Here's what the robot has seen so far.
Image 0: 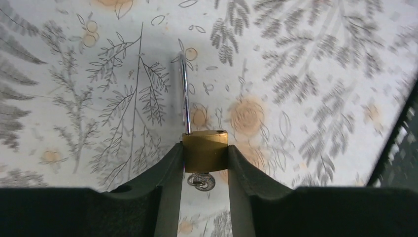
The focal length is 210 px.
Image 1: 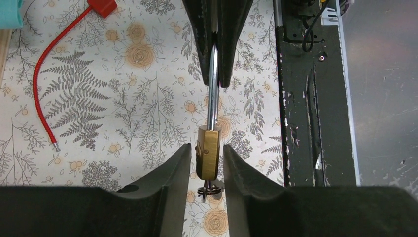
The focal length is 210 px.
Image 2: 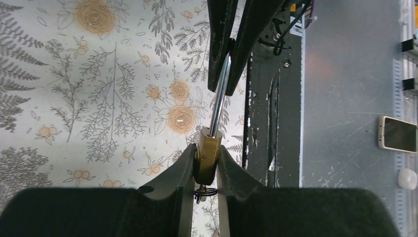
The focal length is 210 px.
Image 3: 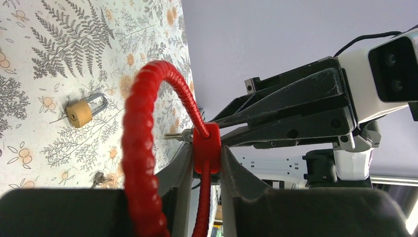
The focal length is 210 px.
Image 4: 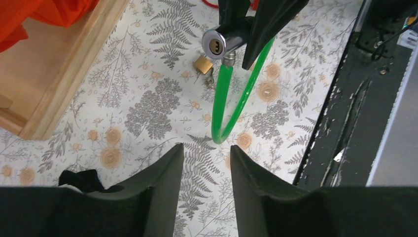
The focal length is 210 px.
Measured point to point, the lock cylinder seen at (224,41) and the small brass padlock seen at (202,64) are 26 cm apart.
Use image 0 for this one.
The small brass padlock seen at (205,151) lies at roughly 14 cm from the camera.
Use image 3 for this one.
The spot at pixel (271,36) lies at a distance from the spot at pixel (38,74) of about 65 cm.
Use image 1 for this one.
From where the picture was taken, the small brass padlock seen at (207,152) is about 11 cm away.
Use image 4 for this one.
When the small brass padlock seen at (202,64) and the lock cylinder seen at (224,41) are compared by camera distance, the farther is the small brass padlock.
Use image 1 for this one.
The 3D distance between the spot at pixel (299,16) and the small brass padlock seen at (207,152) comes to 38 cm.
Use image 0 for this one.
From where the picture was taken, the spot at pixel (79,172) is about 18 cm away.
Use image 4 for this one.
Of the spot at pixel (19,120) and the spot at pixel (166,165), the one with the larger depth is the spot at pixel (19,120).
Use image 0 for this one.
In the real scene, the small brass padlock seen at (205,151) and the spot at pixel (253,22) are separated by 10 cm, point to point.
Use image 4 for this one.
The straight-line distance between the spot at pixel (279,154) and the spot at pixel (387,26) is 33 cm.
